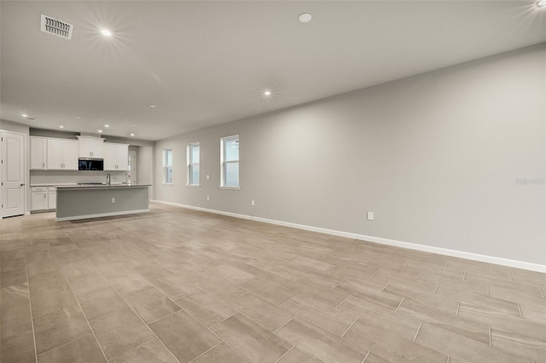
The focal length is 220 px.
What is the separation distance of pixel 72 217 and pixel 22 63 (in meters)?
4.04

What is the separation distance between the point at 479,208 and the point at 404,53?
88.1 inches

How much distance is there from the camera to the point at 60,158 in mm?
7168

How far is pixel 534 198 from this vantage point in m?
2.62

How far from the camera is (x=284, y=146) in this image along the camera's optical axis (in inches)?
201

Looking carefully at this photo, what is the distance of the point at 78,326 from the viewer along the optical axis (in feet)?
5.26

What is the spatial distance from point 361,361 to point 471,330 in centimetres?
96

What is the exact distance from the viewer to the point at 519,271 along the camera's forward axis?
2.60 metres

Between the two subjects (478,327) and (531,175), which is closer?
(478,327)

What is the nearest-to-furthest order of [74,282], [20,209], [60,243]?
1. [74,282]
2. [60,243]
3. [20,209]

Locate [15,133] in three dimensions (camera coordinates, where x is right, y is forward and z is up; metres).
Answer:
(-6.93, 5.98, 1.30)

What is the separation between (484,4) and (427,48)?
2.21ft

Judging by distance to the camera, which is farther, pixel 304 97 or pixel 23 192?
pixel 23 192

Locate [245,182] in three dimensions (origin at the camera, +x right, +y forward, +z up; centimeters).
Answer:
(-75, 596, -3)

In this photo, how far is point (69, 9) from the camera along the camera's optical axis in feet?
6.85

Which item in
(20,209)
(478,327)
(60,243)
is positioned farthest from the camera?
(20,209)

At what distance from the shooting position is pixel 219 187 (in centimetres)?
668

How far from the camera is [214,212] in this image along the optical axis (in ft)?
22.5

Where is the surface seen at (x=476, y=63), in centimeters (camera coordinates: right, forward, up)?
(269, 294, 156)

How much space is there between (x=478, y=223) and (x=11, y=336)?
4.71 m

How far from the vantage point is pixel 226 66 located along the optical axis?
3.15 meters

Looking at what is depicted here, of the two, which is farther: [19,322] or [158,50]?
[158,50]

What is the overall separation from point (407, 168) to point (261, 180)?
10.5ft
